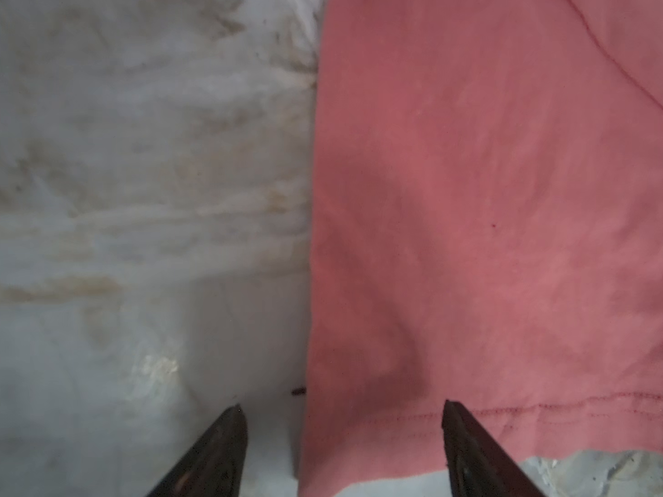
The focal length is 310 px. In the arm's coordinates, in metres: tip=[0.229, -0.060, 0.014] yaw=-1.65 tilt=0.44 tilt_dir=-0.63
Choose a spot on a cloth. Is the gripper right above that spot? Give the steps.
Cloth: pixel (550, 151)
Going straight down, the gripper lands at: (334, 407)
Error right in the picture: about 0.080 m
Error up in the picture: about 0.083 m
Picture right, in the arm's axes = (cos(yaw), sin(yaw)) = (cos(-1.65), sin(-1.65)) = (-0.079, -0.997)
Picture up, in the arm's axes = (-sin(yaw), cos(yaw)) = (0.997, -0.079)
Move = error right * picture right + error up * picture up = 0.080 * (-0.079, -0.997) + 0.083 * (0.997, -0.079) = (0.076, -0.086) m
New position = tip + move = (0.229, -0.060) + (0.076, -0.086) = (0.305, -0.146) m
Distance to move = sqrt(0.076^2 + (-0.086)^2) = 0.115 m
Lined up (within 0.02 m)? 0.115 >= 0.02, so no
